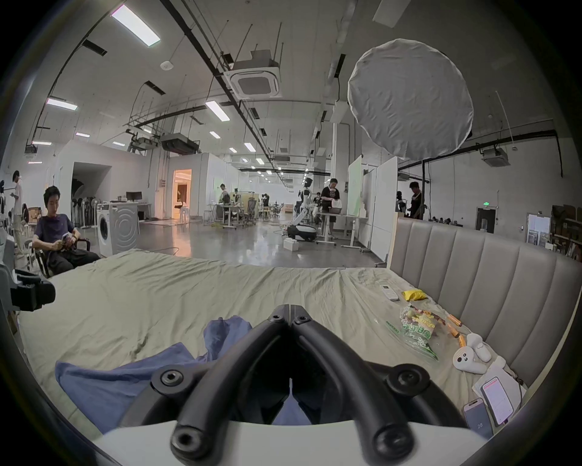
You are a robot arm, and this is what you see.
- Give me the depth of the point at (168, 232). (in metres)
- 4.198 metres
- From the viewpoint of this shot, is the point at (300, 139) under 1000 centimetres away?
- Yep
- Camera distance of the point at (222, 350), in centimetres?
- 34.7 centimetres
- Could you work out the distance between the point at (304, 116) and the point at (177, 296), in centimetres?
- 728.9 centimetres
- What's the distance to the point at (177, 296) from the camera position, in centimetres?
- 55.5 centimetres
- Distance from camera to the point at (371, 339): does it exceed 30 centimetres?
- Yep
